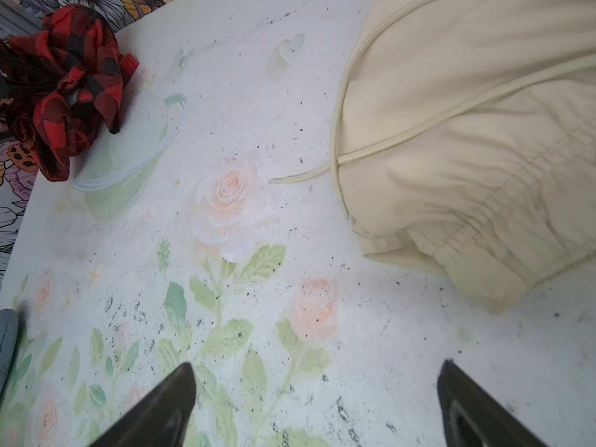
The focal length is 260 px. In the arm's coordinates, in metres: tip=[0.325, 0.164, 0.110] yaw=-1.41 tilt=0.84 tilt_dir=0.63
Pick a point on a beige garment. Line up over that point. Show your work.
Beige garment: pixel (540, 180)
Where the gripper would land: (378, 339)
Offset right in the picture ~ 0.091 m
Offset up in the picture ~ 0.074 m
Picture right, in the arm's axes = (cos(yaw), sin(yaw)) = (cos(-1.41), sin(-1.41)) = (0.160, -0.987)
Picture up, in the arm's axes = (-sin(yaw), cos(yaw)) = (0.987, 0.160)
Move = offset right * picture right + offset up * picture up = 0.091 * (0.160, -0.987) + 0.074 * (0.987, 0.160) = (0.088, -0.078) m
New position = tip + move = (0.325, 0.164) + (0.088, -0.078) = (0.413, 0.086) m
Distance to move = sqrt(0.088**2 + (-0.078)**2) = 0.118 m
Lined up before moving (within 0.02 m)? 0.118 >= 0.02, so no
